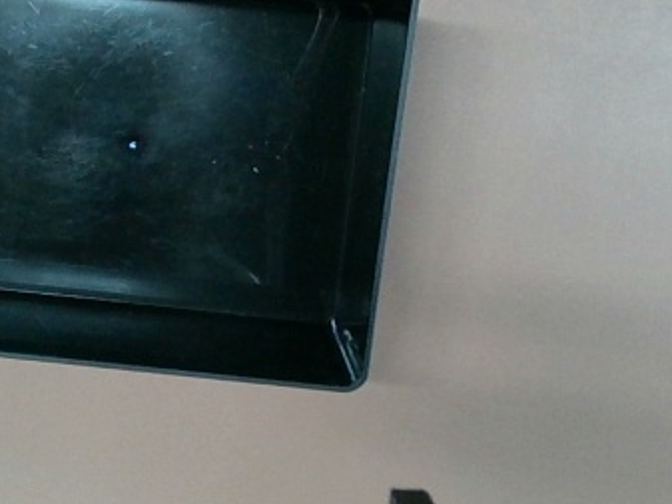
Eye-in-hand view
The 3D distance between pixel <583, 375> and pixel <332, 118> comes to 25.9 cm.
Comparing pixel <387, 26> with pixel <122, 493>, the object at greater depth is pixel <122, 493>.
The estimated depth of pixel <332, 118> from the camera is 52.5 cm.
The distance between the lens and pixel <583, 375> is 58.5 cm.
From pixel <387, 26> to pixel <230, 283> it is 20.3 cm.
Pixel <176, 174> has a depth from the camera of 52.3 cm.
